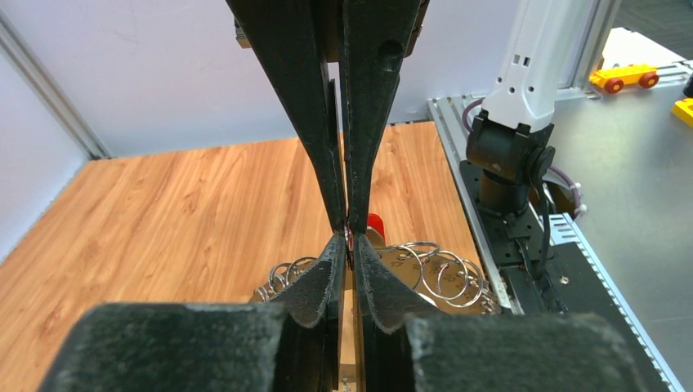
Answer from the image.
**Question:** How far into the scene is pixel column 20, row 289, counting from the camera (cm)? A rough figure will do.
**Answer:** 50cm

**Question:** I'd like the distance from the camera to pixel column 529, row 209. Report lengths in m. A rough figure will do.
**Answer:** 0.47m

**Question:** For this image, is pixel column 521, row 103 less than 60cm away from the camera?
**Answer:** yes

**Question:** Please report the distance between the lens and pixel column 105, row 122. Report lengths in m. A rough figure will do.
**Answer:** 0.74m

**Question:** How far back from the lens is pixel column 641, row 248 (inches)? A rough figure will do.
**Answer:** 17in

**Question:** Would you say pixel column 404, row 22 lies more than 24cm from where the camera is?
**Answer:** no

